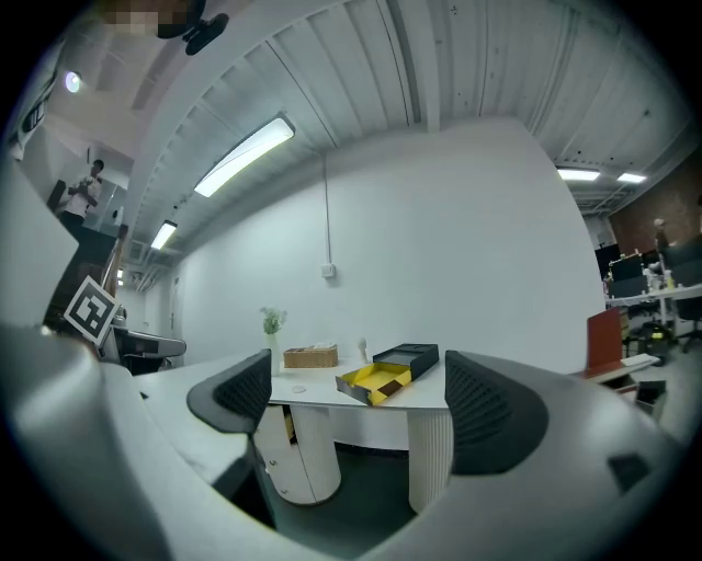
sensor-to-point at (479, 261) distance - 31.5 inches.
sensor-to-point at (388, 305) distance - 37.5 inches.
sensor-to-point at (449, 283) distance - 33.4 inches.
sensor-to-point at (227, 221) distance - 73.6 inches.
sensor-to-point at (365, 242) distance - 42.2 inches.
